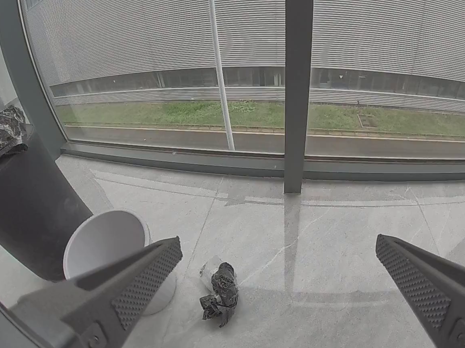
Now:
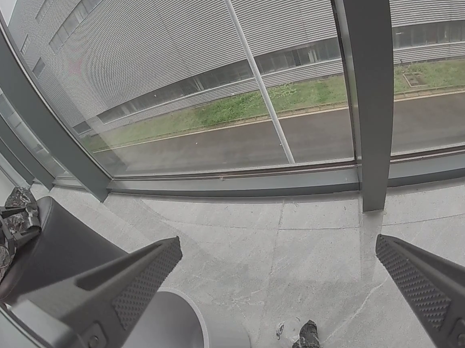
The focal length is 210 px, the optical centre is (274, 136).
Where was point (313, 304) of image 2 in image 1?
[233, 255]
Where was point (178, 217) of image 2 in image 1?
[128, 181]
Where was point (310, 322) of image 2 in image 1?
[228, 263]
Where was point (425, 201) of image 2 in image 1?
[334, 192]
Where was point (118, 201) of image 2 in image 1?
[70, 162]
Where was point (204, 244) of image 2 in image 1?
[149, 203]
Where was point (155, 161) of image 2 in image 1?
[117, 130]
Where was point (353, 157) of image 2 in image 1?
[283, 152]
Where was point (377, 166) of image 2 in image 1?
[295, 150]
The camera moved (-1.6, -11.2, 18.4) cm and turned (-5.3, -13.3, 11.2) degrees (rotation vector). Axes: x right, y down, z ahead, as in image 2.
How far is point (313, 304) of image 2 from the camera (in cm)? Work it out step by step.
In image 1: (233, 255)
Lens distortion: too large to triangulate
Estimated depth ~ 43.4 cm
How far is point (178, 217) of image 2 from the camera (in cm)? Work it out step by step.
In image 1: (128, 181)
Lens distortion: too large to triangulate
Estimated depth ~ 79.7 cm
